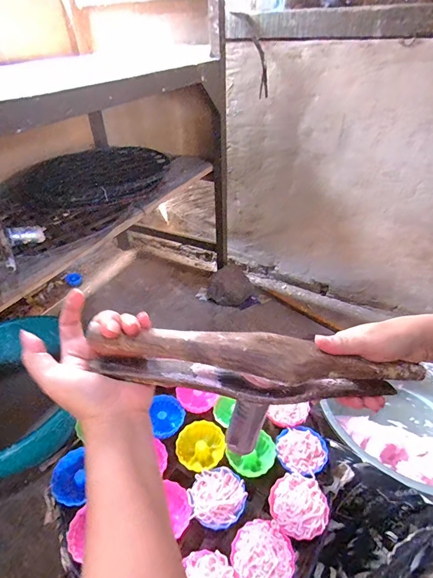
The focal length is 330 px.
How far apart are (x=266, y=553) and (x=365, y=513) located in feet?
0.761

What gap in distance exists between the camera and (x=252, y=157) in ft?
3.725

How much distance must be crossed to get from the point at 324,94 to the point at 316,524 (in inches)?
38.94

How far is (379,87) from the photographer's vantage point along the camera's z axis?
87.1 cm

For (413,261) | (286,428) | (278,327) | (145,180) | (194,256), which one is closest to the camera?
(286,428)

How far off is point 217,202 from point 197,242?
23.5 cm

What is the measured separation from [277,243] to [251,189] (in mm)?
229

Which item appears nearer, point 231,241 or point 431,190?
point 431,190

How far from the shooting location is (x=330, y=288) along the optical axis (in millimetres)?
1240

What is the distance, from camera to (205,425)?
17.58 inches

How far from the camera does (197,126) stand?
112.4 centimetres

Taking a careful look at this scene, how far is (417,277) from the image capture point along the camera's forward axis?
3.532ft

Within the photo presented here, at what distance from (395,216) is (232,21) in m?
0.725

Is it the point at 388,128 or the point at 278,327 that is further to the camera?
the point at 278,327

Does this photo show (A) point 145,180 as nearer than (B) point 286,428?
No

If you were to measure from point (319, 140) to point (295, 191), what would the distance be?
19.1 centimetres

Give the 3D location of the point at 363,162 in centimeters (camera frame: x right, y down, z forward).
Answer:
(43.8, -37.5, 99.2)

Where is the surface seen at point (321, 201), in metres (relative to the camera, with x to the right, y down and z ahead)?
(0.360, -0.298, 1.143)

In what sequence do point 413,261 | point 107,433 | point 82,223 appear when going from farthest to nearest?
1. point 413,261
2. point 82,223
3. point 107,433

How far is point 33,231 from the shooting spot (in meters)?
0.685

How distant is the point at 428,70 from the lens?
2.722 feet

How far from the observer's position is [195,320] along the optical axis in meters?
1.319

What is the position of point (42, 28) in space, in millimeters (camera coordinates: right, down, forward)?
(-633, -948, 1217)
